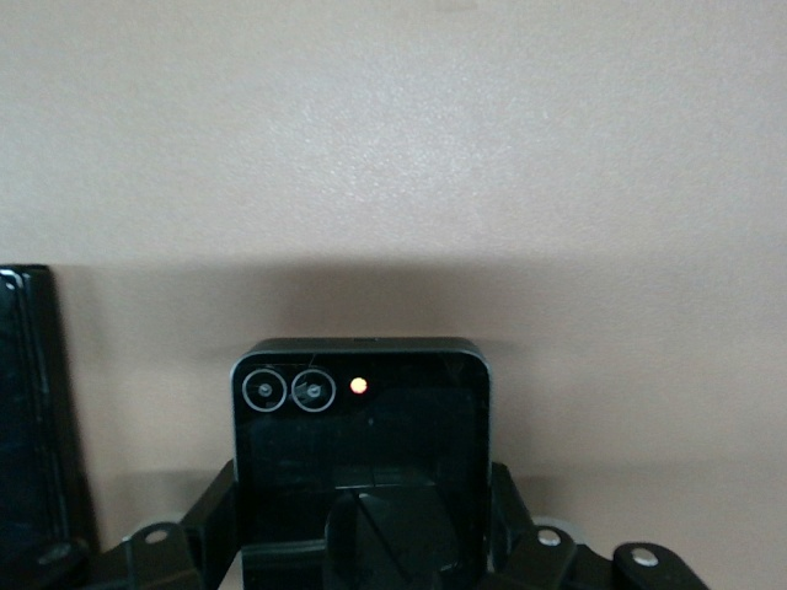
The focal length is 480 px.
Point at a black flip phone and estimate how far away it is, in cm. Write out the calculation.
Pixel: (362, 433)
Opposite edges: (236, 464), (490, 464)
Size in the image = 490 - 236 = 254 px
Actual size ≈ 6.9 cm
Depth = focal length * actual size / size in the image = 480 * 6.9 / 254 = 13.0 cm
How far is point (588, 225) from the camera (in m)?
0.136
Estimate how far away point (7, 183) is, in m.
0.135
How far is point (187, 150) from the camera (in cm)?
13.3
